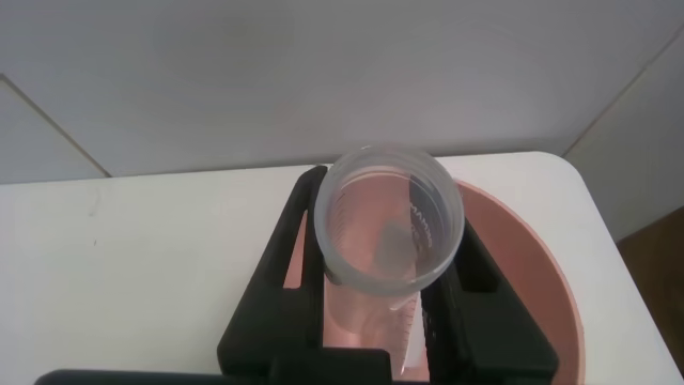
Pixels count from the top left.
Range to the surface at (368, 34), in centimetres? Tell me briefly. 19.1 cm, roughly.
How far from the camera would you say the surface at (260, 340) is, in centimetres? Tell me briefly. Maybe 6.7 cm.
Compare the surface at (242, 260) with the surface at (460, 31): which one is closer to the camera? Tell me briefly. It's the surface at (460, 31).
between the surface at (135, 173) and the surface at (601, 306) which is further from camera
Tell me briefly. the surface at (135, 173)
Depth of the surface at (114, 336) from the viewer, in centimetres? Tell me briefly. Roughly 22.0 cm from the viewpoint.
